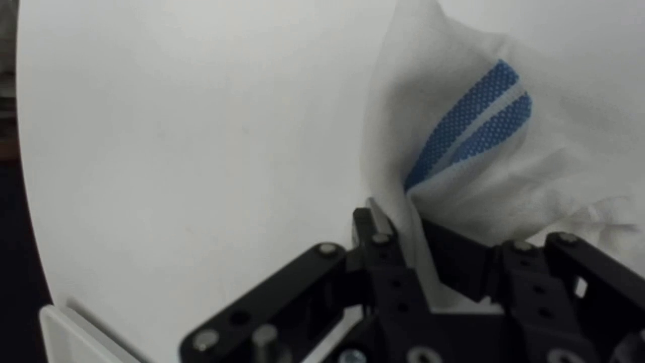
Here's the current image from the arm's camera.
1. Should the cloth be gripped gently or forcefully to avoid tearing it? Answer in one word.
Gently
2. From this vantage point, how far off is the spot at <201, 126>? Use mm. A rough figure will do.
316
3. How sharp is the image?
Somewhat soft and grainy
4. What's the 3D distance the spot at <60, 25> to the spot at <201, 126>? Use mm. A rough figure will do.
243
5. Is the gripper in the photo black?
Yes, it is black.
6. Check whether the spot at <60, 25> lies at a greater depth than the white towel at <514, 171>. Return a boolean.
true
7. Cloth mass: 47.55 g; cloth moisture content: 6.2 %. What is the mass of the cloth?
47.55 g
